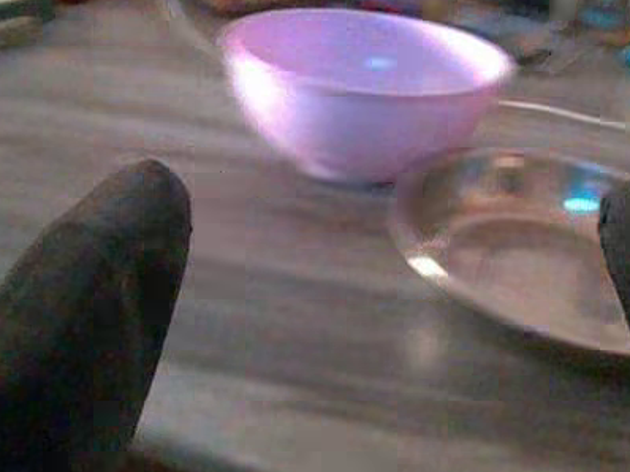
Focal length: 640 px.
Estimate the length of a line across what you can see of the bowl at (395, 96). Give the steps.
True size ≈ 12.3 cm
Endpoints: (236, 96), (494, 96)
Apparent size = 494 − 236 = 258 px
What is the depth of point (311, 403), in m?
0.202
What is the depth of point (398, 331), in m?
0.234
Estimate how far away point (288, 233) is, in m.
0.285
